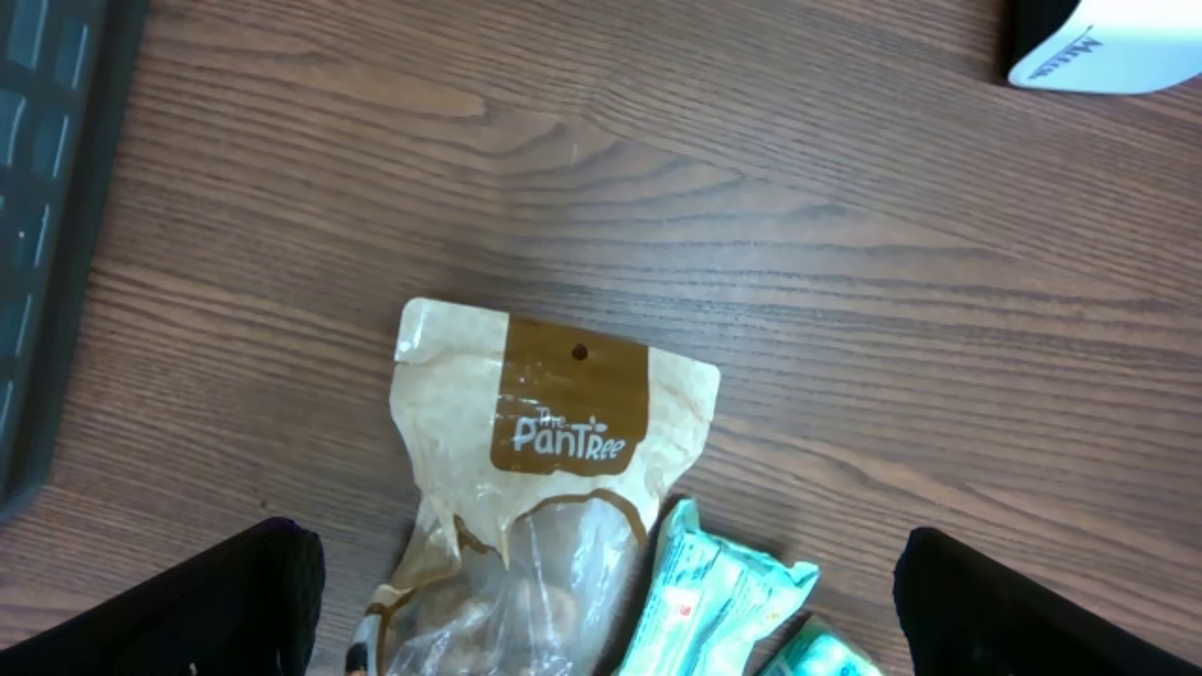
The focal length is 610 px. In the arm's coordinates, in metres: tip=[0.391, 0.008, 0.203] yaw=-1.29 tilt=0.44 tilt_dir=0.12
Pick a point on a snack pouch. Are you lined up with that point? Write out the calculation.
Snack pouch: at (553, 414)
Spot straight below the gripper: (572, 413)
Offset right in the image ~ -0.008 m
Offset up in the image ~ 0.000 m
Image right, in the arm's axes = (cos(yaw), sin(yaw)) = (cos(-1.29), sin(-1.29)) = (0.277, -0.961)
Image up, in the arm's axes = (-sin(yaw), cos(yaw)) = (0.961, 0.277)
Move = offset right * image right + offset up * image up = -0.008 * (0.277, -0.961) + 0.000 * (0.961, 0.277) = (-0.002, 0.008) m
Goal = tip + move = (0.391, 0.008) + (-0.002, 0.008) = (0.389, 0.016) m
Distance to move = sqrt((-0.002)**2 + 0.008**2) = 0.008 m
Lined up (within 0.02 m)? 0.008 < 0.02, so yes
